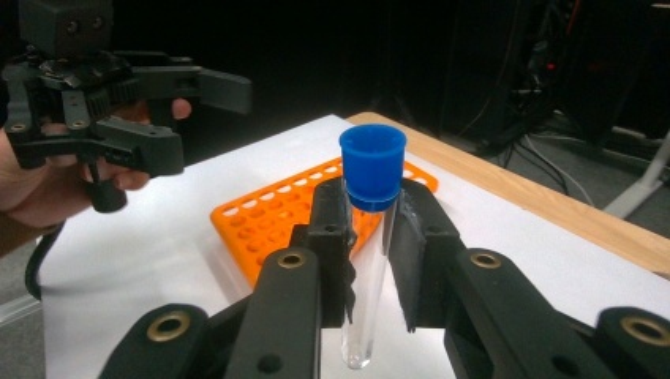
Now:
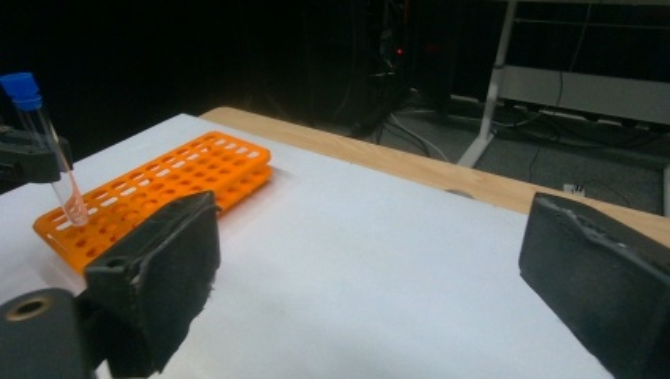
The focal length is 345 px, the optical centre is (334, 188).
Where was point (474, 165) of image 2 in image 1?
[629, 215]
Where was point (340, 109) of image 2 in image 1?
[471, 123]
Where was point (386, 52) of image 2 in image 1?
[535, 67]
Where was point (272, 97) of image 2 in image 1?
[401, 100]
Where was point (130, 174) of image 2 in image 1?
[294, 178]
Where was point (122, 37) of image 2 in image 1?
[281, 28]
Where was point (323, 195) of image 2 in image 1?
[490, 242]
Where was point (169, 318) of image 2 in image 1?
on the gripper
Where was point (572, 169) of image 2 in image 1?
out of view
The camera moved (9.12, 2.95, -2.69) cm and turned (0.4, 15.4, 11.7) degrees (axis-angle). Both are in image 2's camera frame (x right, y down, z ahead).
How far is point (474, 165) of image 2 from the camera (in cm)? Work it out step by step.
Same point in image 1: (629, 215)
Lens distortion: small
Corrected for the turn = (629, 215) rotated by (-0.4, -15.4, -11.7) degrees = (496, 171)
Parallax in x = 496 − 474 = 22 px
Pixels from centre = 496 − 334 = 162 px
Depth = (focal length × move right − pixels from centre × move ahead) / parallax = (345 × 9.12 − 162 × (-2.69)) / 22 = (3146.4 − (-435.78)) / 22 = 3582.18 / 22 = 162.8 cm
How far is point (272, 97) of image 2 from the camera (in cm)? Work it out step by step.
Same point in image 1: (401, 100)
Lens distortion: small
Corrected for the turn = (401, 100) rotated by (-0.4, -15.4, -11.7) degrees = (289, 101)
Parallax in x = 289 − 272 = 17 px
Pixels from centre = 289 − 334 = -45 px
Depth = (focal length × move right − pixels from centre × move ahead) / parallax = (345 × 9.12 − (-45) × (-2.69)) / 17 = (3146.4 − 121.05) / 17 = 3025.35 / 17 = 178.0 cm
